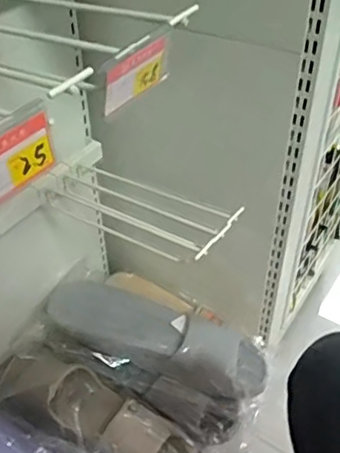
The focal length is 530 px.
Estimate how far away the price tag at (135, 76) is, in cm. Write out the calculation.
Edge pixels: (164, 36), (105, 116)
Physical size: about 7.4 cm
Size in pixels = sqrt((164 - 105)^2 + (116 - 36)^2) = 99 px
Depth = focal length * physical size / size in pixels = 530 * 7.4 / 99 = 39.6 cm
